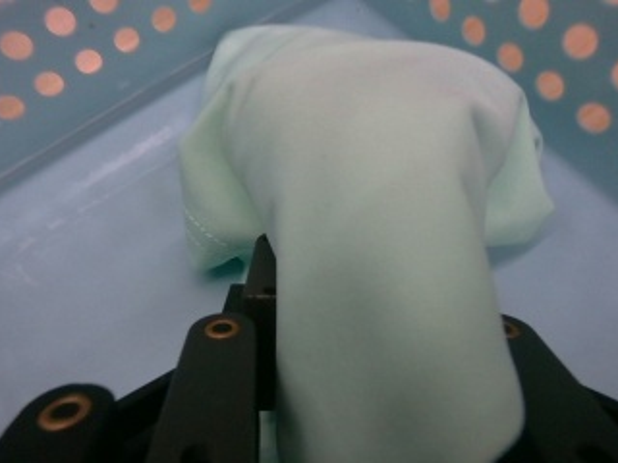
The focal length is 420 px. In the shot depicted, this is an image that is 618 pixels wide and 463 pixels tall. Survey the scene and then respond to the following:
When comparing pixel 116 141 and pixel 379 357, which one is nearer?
pixel 379 357

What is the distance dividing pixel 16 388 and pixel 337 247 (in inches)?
4.42

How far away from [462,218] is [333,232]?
0.02m

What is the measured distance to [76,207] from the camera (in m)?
0.14

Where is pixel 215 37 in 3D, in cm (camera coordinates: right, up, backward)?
(-3.7, 7.6, -16.3)

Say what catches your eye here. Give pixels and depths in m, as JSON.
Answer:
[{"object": "fabric", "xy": [385, 240], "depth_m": 0.064}]

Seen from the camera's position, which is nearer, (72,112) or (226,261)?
(226,261)

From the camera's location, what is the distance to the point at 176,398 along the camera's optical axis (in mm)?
60

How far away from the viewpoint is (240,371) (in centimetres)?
6.6

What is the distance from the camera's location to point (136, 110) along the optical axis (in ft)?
0.52

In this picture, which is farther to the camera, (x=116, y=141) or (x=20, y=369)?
(x=116, y=141)

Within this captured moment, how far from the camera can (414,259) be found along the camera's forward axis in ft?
0.20

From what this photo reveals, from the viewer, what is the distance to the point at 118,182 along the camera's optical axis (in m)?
0.15

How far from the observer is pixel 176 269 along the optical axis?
0.13m

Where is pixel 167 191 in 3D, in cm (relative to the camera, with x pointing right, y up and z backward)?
(-4.9, 1.4, -14.3)

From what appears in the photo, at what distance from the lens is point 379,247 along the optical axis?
0.211 feet

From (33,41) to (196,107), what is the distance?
5.3cm

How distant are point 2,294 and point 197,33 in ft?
0.37
